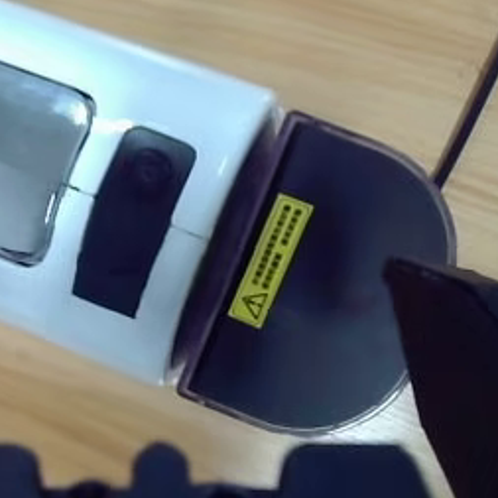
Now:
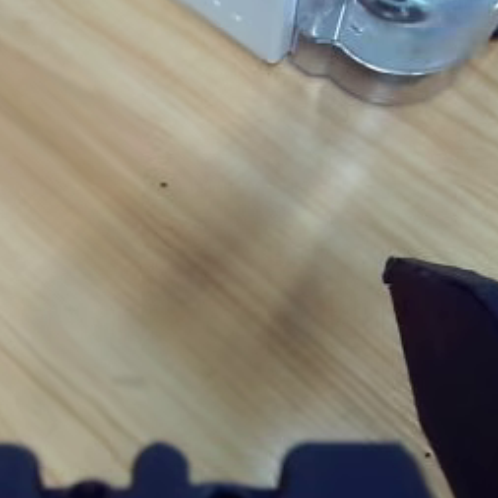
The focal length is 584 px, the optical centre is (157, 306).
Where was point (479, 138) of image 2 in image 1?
hidden
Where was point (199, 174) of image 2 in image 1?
[184, 434]
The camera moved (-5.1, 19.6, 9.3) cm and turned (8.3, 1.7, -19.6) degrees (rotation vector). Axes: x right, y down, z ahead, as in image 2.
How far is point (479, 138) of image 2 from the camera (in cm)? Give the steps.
Match in image 1: hidden, so can't triangulate
Depth ≈ 25.4 cm
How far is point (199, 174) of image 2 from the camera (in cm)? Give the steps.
Match in image 1: (184, 434)
Lens distortion: small
With the camera's turn undone = (184, 434) rotated by (-8.3, -1.7, 19.6) degrees = (107, 523)
Disparity in y = 523 − 174 = 349 px
Pixels from centre = 523 − 306 = 217 px
Depth = (focal length × move down − pixels from centre × move ahead) / disparity = (584 × 19.6 − 217 × 9.3) / 349 = (11446.4 − 2018.1) / 349 = 9428.3 / 349 = 27.0 cm
